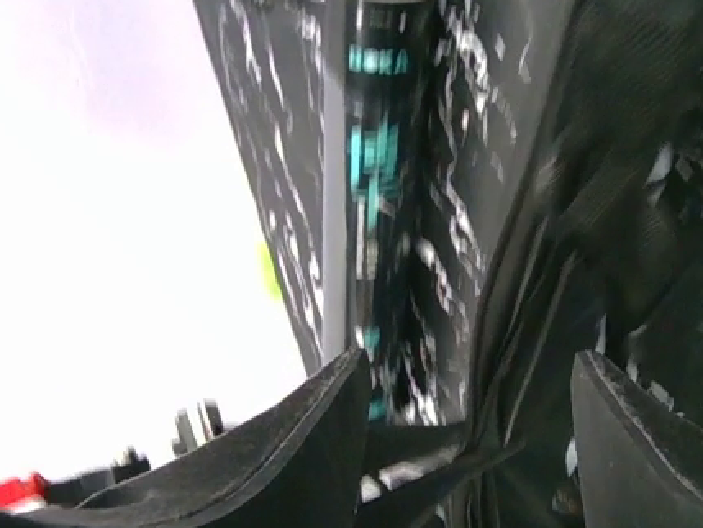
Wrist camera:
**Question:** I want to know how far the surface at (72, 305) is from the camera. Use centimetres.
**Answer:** about 80.5 cm

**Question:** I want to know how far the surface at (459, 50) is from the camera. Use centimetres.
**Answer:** about 44.5 cm

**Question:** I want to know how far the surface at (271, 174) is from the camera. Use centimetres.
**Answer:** about 76.5 cm

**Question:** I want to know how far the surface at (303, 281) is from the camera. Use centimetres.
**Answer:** about 77.2 cm

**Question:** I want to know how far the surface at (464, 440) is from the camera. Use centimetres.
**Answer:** about 27.2 cm

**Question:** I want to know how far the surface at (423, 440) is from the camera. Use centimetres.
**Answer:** about 26.5 cm

